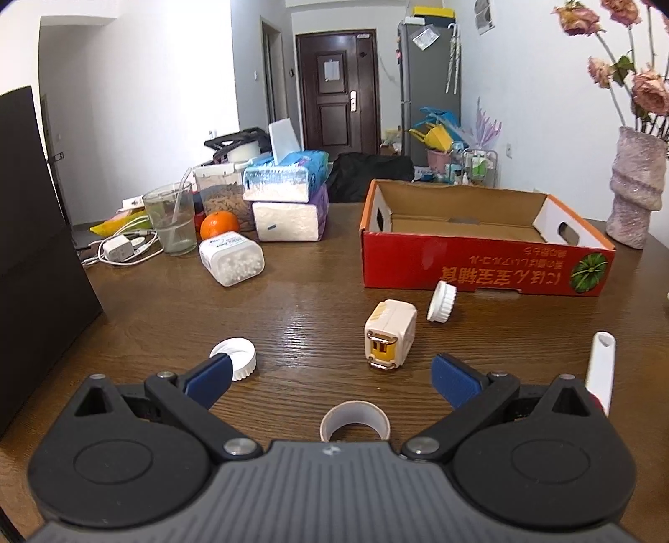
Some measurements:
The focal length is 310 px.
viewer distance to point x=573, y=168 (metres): 0.93
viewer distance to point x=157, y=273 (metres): 0.42
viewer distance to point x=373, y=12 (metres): 3.20
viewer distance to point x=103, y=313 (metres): 0.34
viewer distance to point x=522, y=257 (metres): 0.30
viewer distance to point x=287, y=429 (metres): 0.21
